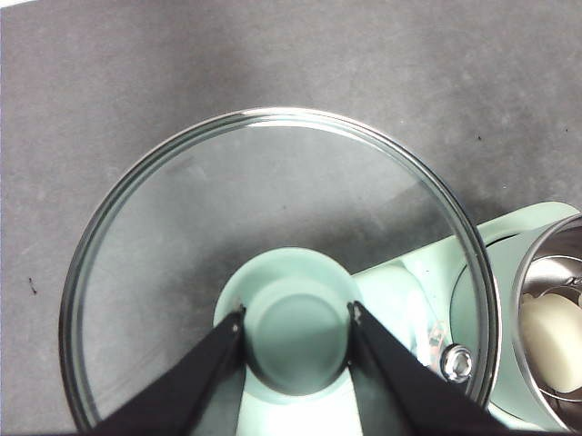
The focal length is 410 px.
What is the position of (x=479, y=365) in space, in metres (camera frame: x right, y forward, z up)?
(0.065, 0.149, -0.053)

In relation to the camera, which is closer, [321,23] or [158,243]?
[158,243]

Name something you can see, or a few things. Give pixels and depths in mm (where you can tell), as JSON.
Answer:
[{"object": "smooth bun", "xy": [555, 341], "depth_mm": 276}, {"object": "steamer", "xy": [546, 272], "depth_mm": 324}, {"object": "glass lid", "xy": [273, 200]}, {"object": "knob", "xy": [297, 334], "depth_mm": 106}]

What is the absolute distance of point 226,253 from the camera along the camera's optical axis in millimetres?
390

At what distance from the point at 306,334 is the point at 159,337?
0.301 meters

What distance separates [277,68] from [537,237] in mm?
296

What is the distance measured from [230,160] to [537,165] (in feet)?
1.063

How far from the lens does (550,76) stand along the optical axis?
1.533 ft

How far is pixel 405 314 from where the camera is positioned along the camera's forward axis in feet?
0.995

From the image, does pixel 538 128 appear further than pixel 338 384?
Yes

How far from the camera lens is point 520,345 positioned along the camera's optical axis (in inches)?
9.86

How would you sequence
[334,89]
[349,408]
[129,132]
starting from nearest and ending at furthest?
[349,408], [129,132], [334,89]

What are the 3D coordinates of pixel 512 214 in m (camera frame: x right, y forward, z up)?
(0.200, 0.387, 0.003)

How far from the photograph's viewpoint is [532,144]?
1.467 ft

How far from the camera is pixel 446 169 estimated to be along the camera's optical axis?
431 mm

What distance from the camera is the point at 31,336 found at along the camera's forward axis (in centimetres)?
35.7

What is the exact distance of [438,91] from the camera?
1.476ft
